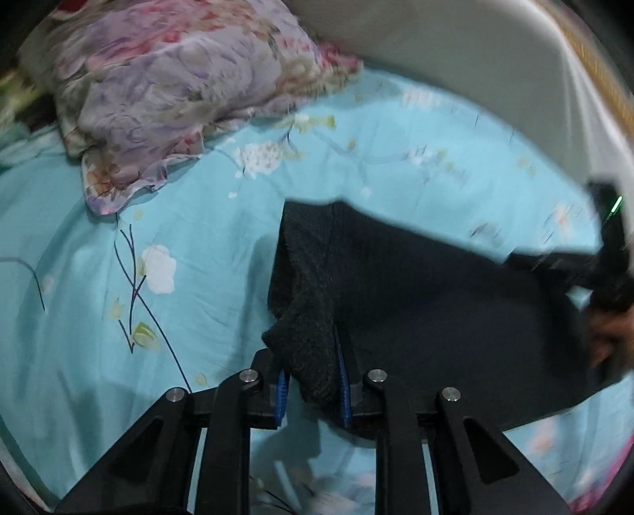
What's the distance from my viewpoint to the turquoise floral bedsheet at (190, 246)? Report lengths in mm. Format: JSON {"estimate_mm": 187}
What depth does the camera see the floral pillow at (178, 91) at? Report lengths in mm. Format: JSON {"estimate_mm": 174}
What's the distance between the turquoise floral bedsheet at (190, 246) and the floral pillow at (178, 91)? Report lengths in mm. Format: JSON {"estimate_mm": 165}
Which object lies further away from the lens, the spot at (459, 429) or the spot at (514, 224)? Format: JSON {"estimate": "spot at (514, 224)"}
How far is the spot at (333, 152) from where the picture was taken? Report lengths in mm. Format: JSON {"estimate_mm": 261}
